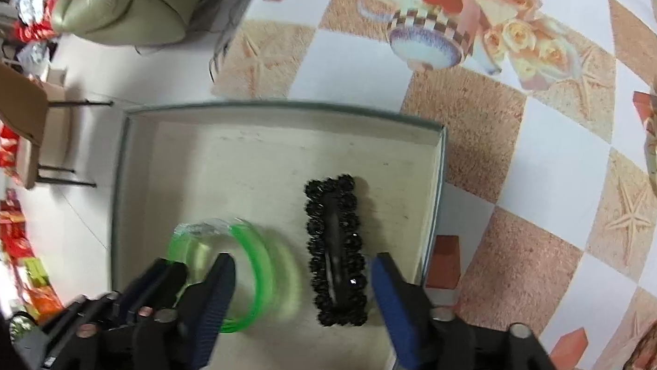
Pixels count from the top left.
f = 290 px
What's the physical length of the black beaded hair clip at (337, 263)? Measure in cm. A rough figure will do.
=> Approximately 8 centimetres.
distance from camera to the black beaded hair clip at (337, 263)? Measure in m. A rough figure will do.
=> About 0.14 metres.
